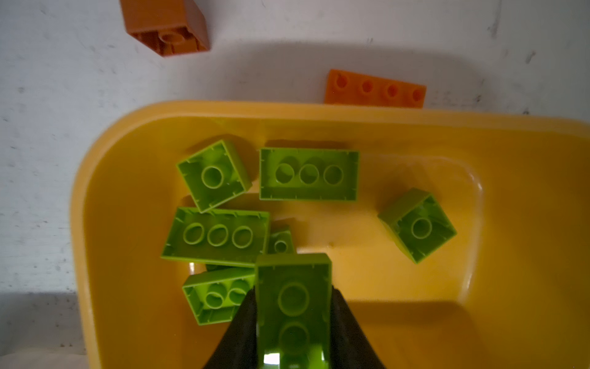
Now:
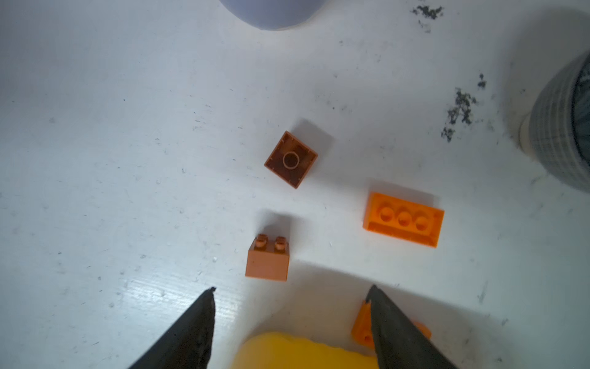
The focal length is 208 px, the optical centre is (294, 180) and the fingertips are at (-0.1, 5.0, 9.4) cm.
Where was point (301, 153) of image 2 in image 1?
out of view
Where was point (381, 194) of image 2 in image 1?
out of view
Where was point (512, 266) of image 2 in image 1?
out of view
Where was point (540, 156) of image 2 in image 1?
out of view
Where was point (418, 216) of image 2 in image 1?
out of view
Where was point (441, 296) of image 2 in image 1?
[435, 42]
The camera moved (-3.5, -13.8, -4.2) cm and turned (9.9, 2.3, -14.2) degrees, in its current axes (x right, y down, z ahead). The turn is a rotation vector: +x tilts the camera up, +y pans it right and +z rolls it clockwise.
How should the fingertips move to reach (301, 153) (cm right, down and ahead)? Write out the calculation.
Same point in image 1: out of view, so can't triangulate
Depth ≈ 16.7 cm
Right of the camera ≈ 0.5 cm
Down from the camera ≈ -2.0 cm
Offset = (right, down, depth) − fingertips = (0.5, -2.0, 16.7) − (-0.1, 5.0, 9.4) = (0.6, -7.0, 7.3) cm
Would closing now pinch that exact spot? no
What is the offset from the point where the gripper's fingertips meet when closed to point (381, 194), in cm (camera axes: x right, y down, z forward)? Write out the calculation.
Same point in image 1: out of view, so can't triangulate
Depth ≈ 17.7 cm
Right of the camera = (x − centre x) × depth ÷ focal length = (381 − 294) × 17.7 ÷ 208 = 7.4 cm
Down from the camera = (y − centre y) × depth ÷ focal length = (194 − 180) × 17.7 ÷ 208 = 1.2 cm
Offset = (right, down, depth) − fingertips = (7.4, 1.2, 17.7) − (-0.1, 5.0, 9.4) = (7.5, -3.8, 8.3) cm
Would closing now pinch that exact spot? no
